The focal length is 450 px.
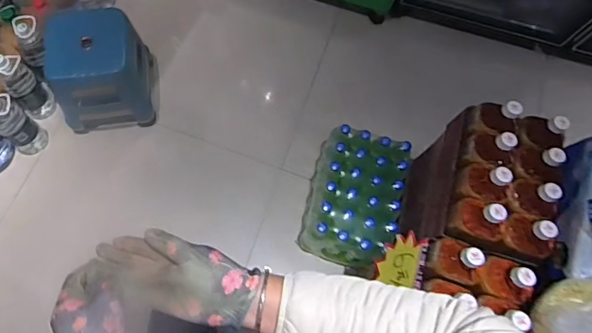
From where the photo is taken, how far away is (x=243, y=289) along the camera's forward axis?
18.20 inches

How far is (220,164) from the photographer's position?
61.48 inches

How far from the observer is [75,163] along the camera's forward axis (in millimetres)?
1420

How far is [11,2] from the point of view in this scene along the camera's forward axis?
138.2 centimetres

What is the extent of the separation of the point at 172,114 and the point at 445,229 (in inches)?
39.66

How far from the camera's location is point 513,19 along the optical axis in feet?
5.55

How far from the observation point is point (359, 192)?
4.413 feet

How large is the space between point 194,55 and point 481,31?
107.5 cm

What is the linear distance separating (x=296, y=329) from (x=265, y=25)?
1.46 m

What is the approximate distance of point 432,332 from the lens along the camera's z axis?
1.456 ft

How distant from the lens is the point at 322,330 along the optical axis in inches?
17.95

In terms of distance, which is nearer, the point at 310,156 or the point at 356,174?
the point at 356,174

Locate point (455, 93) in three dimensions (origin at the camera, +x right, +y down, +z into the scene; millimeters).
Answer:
(581, -277, 1751)

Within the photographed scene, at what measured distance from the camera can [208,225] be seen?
1524mm

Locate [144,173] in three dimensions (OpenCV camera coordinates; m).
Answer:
(-0.534, 0.024, 1.533)

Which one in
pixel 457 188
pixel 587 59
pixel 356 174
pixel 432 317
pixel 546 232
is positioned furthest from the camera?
pixel 587 59

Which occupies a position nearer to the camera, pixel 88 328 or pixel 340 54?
pixel 88 328

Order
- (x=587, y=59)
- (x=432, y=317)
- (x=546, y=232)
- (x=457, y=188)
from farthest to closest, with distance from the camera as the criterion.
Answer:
(x=587, y=59) > (x=457, y=188) > (x=546, y=232) > (x=432, y=317)

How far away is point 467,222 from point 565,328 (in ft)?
0.83

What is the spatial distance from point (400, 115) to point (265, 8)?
26.37 inches

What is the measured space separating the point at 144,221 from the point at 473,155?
1050mm

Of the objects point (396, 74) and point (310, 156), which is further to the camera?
point (396, 74)

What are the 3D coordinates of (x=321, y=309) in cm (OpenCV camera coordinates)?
(2.2, 13.9, 46.4)
